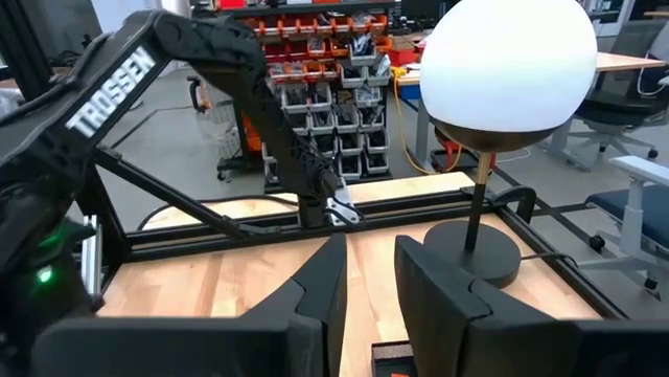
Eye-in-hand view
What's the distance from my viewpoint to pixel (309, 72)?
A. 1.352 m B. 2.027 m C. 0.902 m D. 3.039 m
B.
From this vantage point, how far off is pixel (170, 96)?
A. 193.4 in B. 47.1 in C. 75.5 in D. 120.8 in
A.
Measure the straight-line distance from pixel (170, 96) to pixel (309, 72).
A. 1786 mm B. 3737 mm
B.
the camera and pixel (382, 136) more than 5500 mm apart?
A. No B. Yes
A.
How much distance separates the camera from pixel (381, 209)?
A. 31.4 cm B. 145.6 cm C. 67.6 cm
C.
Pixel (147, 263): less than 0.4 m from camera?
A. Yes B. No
B.
